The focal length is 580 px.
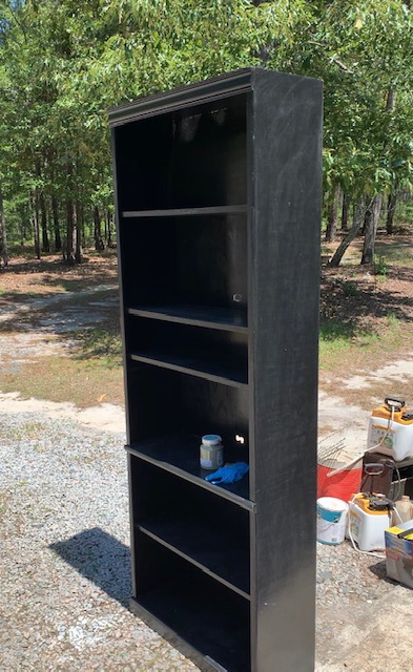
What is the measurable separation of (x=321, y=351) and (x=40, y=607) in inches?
242

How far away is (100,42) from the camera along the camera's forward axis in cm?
849

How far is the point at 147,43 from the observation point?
259 inches

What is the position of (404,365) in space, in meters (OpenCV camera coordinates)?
(2.67, 0.41, 7.90)

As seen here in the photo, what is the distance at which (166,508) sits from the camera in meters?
3.13

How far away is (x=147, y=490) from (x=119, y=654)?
763mm

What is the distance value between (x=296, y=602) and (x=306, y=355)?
106 cm

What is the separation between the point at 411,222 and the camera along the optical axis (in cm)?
2553

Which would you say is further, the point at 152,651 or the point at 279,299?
the point at 152,651

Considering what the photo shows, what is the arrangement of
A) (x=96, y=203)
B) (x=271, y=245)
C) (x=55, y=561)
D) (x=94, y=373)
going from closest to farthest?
(x=271, y=245)
(x=55, y=561)
(x=94, y=373)
(x=96, y=203)

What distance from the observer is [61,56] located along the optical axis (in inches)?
459

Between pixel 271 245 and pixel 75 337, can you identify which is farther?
pixel 75 337

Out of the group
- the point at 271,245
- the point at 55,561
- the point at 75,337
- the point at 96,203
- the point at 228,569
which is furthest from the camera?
the point at 96,203

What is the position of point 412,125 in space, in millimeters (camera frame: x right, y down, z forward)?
(2697, -2759, 7648)

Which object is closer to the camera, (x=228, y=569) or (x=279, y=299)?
(x=279, y=299)

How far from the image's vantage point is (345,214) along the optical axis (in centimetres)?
2878

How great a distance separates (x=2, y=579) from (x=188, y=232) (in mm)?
2287

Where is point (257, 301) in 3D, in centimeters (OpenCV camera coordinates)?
(19, -12, 213)

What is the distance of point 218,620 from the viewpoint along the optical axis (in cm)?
296

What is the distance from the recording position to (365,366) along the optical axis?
790cm

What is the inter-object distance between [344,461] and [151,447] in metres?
1.94

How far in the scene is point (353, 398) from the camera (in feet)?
21.7

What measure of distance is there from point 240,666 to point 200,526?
2.20ft
